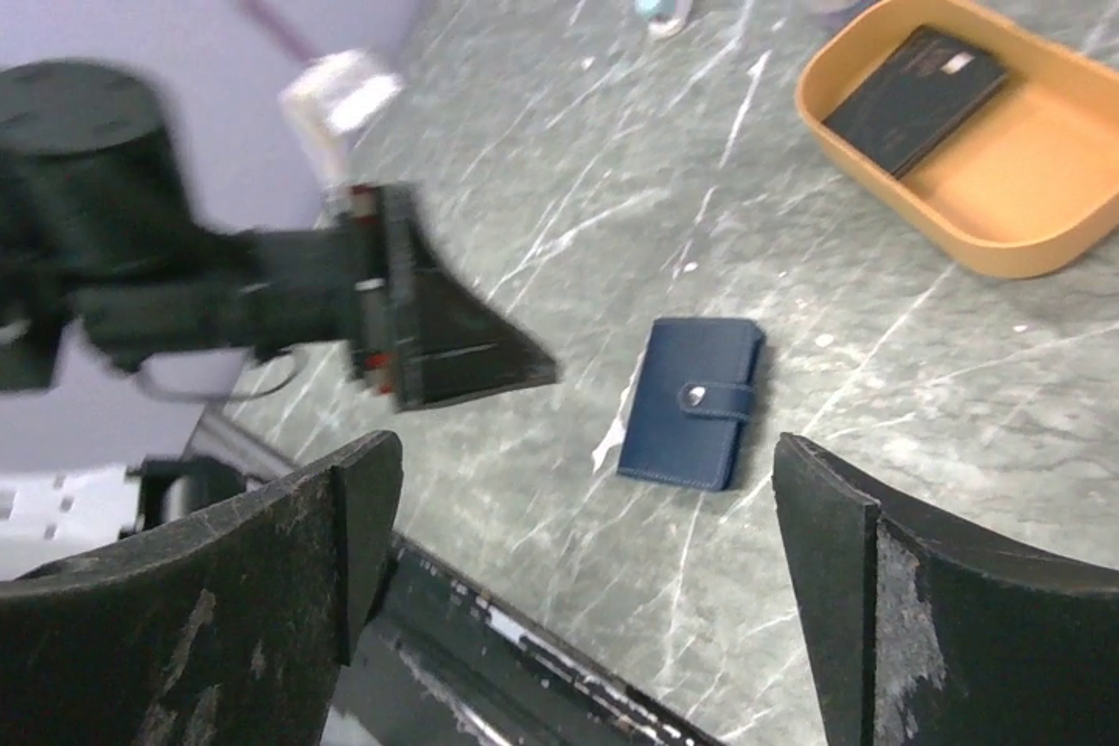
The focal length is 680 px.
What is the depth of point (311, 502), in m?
0.108
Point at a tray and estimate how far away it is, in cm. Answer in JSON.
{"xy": [1037, 177], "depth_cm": 35.3}
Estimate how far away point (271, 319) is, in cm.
30.5
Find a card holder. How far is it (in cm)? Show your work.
Position in the image: (693, 403)
Endpoints: (674, 483), (713, 318)
Span in pixels = √((713 - 674)² + (483 - 318)²) = 170 px
Physical span ≈ 10.2 cm
Depth = focal length × physical span / span in pixels = 680 × 10.2 / 170 = 40.8 cm
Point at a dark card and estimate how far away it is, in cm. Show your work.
Position in the image: (941, 76)
Endpoints: (862, 152), (973, 45)
Span in pixels = √((973 - 862)² + (152 - 45)²) = 154 px
Physical span ≈ 8.2 cm
Depth = focal length × physical span / span in pixels = 680 × 8.2 / 154 = 36.2 cm
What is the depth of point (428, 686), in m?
0.450
